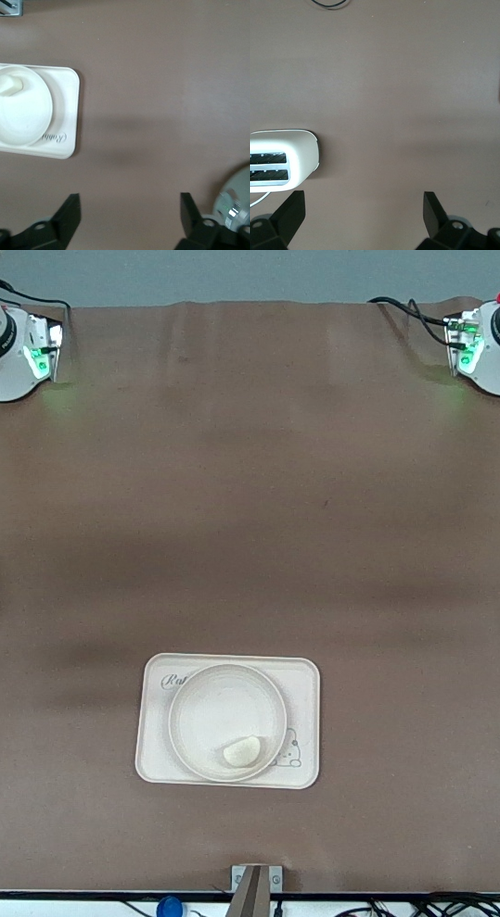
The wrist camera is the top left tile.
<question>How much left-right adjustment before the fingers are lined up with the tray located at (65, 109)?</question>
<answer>My estimate is 6.9 in left.</answer>
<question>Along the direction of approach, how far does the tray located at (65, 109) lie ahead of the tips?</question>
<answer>Around 13.3 in forward.</answer>
